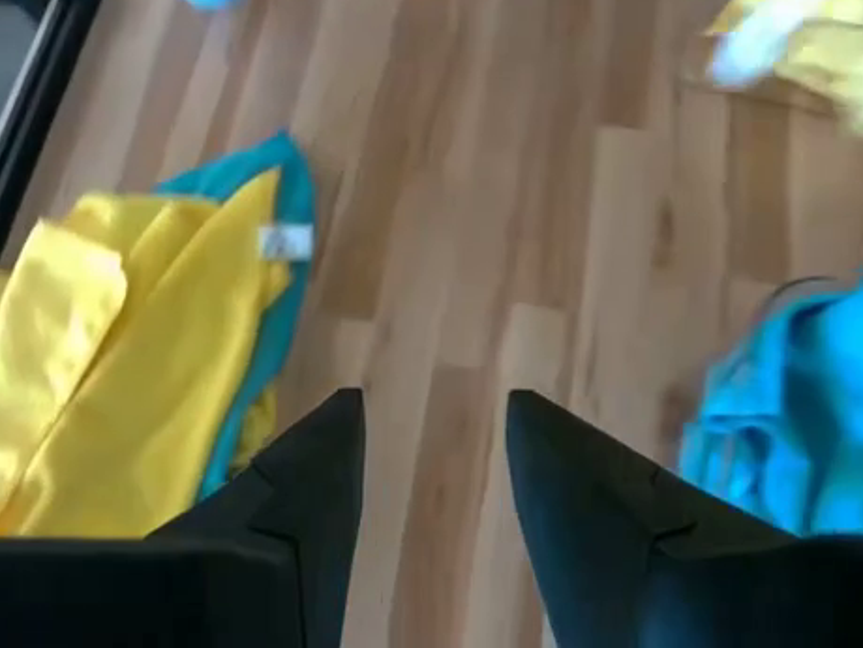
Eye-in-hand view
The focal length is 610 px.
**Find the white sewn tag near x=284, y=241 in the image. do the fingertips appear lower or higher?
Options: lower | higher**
lower

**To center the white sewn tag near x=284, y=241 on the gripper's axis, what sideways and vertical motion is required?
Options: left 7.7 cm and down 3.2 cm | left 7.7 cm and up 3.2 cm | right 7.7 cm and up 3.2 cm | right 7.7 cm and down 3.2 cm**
left 7.7 cm and down 3.2 cm

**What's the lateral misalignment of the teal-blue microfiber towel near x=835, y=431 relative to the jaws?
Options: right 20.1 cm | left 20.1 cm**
right 20.1 cm

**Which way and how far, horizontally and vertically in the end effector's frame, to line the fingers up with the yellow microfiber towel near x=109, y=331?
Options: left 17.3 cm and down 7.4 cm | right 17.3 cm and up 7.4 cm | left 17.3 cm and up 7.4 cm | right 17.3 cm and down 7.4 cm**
left 17.3 cm and down 7.4 cm

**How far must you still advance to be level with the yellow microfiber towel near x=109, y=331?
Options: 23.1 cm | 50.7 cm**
23.1 cm

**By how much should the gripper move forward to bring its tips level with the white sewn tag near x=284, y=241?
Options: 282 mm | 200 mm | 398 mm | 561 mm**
282 mm

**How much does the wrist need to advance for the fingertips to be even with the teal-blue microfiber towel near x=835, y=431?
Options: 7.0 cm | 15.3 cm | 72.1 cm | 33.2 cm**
15.3 cm

